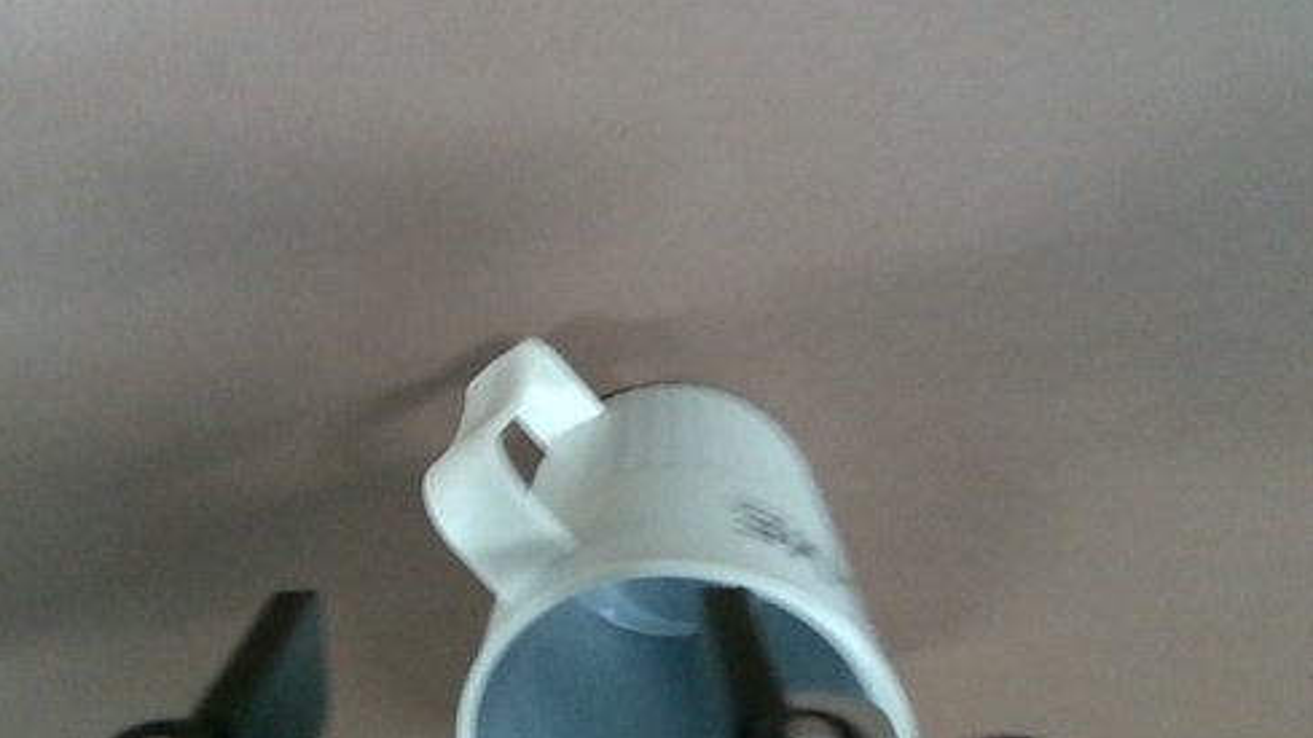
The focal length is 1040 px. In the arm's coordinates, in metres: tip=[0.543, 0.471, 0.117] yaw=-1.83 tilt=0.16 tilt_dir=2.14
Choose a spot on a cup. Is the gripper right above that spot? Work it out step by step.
Cup: at (672, 492)
Going straight down, the gripper lands at: (535, 549)
Gap right in the picture ≈ 0.024 m
Gap up in the picture ≈ 0.005 m
Picture right, in the arm's axes = (cos(yaw), sin(yaw)) = (cos(-1.83), sin(-1.83)) = (-0.256, -0.967)
Picture up, in the arm's axes = (-sin(yaw), cos(yaw)) = (0.967, -0.256)
Move = gap right × picture right + gap up × picture up = 0.024 × (-0.256, -0.967) + 0.005 × (0.967, -0.256) = (-0.001, -0.024) m
Target = tip + move = (0.543, 0.471) + (-0.001, -0.024) = (0.542, 0.447) m
Distance to move = √((-0.001)² + (-0.024)²) = 0.024 m
Lined up (within 0.02 m)? 0.024 ≥ 0.02, so no
